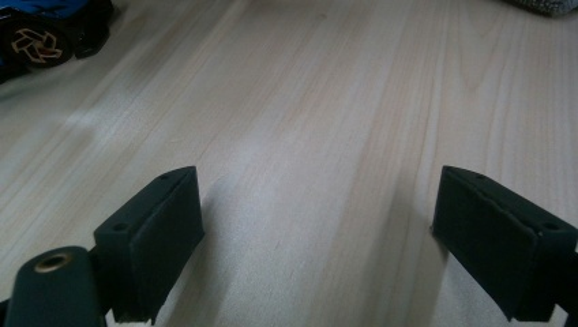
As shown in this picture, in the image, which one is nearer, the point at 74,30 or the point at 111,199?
the point at 111,199

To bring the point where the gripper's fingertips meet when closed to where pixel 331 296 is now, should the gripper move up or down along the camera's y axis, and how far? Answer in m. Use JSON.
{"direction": "down", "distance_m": 0.034}

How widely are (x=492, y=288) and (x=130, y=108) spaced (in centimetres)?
14.2

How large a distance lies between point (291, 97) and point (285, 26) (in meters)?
0.05

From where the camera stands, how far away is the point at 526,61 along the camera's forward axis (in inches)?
5.75

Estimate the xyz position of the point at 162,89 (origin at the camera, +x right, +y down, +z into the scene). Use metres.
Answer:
(-0.057, -0.034, 0.133)

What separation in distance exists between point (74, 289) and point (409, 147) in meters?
0.11

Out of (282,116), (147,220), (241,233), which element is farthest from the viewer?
(282,116)

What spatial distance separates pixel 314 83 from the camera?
136mm

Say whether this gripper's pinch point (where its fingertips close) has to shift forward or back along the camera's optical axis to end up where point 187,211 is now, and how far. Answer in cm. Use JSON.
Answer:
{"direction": "back", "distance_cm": 3.6}

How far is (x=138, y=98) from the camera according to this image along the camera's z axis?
13.0 cm

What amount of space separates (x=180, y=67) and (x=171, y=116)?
29mm

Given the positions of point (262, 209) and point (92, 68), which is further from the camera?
point (92, 68)

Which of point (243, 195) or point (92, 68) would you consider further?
point (92, 68)

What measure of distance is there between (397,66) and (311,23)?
0.05 meters

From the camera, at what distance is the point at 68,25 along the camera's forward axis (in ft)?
0.44

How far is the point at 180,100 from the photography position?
13.0 centimetres

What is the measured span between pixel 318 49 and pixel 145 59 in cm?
8.4

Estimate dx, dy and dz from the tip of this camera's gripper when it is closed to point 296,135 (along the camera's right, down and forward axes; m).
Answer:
(-0.007, -0.019, 0.009)

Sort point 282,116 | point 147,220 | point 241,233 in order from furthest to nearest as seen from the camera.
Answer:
point 282,116 > point 241,233 > point 147,220

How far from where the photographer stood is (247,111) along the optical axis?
0.13 metres

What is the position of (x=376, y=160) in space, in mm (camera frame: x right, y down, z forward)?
(35, -2, 117)

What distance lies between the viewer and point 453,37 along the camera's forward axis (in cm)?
15.4

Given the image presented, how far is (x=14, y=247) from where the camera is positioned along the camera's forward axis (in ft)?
0.32

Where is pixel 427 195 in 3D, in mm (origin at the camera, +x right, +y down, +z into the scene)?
(52, 12, 111)

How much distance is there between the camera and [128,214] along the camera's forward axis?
0.06 meters

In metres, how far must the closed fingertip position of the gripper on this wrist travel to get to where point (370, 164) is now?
0.02
